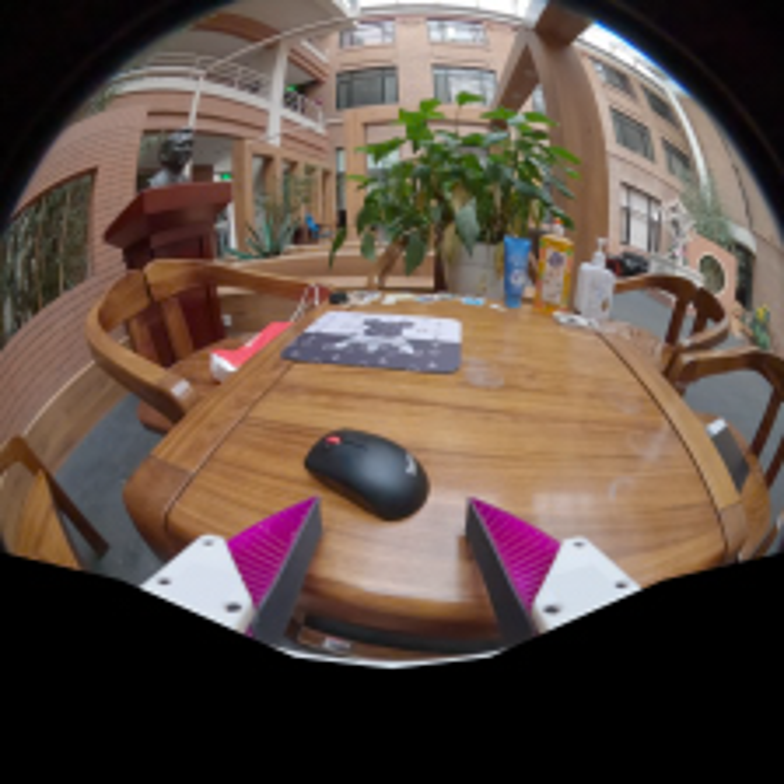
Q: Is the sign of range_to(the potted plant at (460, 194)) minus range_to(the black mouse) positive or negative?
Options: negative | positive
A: positive
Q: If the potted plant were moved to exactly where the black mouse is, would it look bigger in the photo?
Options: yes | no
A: yes
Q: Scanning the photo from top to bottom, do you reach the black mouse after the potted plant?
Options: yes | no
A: yes
